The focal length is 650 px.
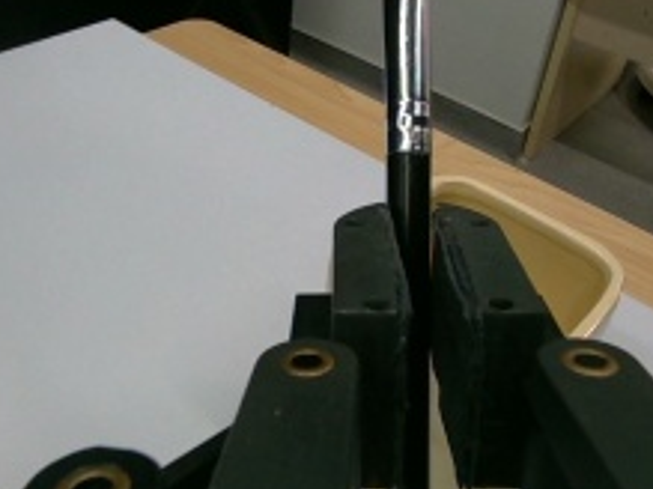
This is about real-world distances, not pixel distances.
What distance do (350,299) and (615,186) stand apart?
164.3 cm

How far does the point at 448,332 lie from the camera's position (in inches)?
3.22

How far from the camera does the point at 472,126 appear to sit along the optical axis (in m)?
1.63

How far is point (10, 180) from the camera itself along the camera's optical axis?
407mm

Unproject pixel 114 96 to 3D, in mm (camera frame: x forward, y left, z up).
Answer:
(489, 158, 111)

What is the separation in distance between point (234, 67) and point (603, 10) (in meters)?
1.04

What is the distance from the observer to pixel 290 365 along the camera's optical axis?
0.07 meters

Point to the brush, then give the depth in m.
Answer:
(407,43), 0.089 m

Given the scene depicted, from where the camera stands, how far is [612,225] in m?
0.44

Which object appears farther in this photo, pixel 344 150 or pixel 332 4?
pixel 332 4

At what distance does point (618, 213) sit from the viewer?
4.843ft

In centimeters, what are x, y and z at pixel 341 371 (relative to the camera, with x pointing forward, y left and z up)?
(6.8, -0.2, -1.3)

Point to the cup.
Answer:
(538, 254)

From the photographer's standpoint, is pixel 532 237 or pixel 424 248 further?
pixel 532 237

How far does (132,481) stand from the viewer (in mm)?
58

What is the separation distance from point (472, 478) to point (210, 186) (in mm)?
355

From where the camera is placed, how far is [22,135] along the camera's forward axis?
17.46 inches

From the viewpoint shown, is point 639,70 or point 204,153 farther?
point 639,70

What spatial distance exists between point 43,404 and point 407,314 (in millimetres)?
262
